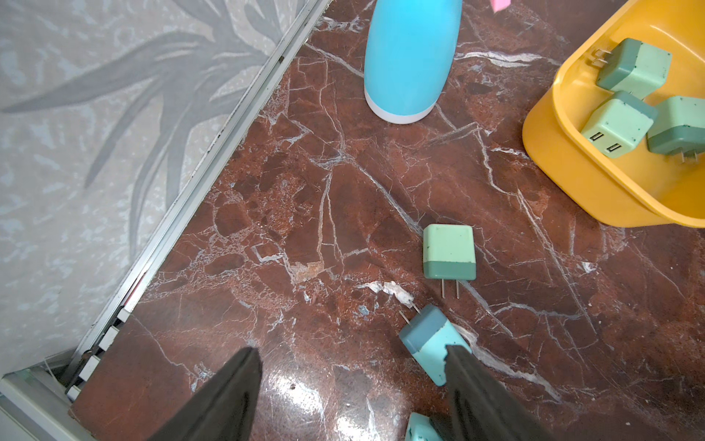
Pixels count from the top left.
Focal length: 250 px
**Question:** From the camera's perspective on the wrist, up or down to point at the plug seen at (x=620, y=121)?
a: up
b: down
**Answer:** a

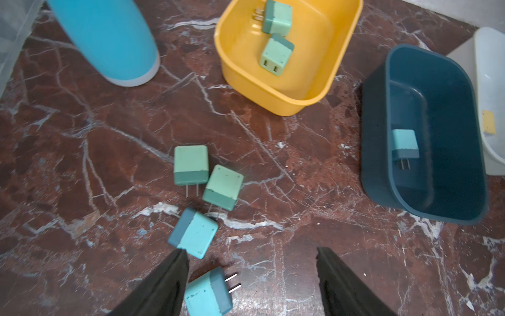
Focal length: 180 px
**Question:** From the camera's perspective on the wrist, up or down to point at the smooth light-blue bottle?
a: up
b: down
**Answer:** a

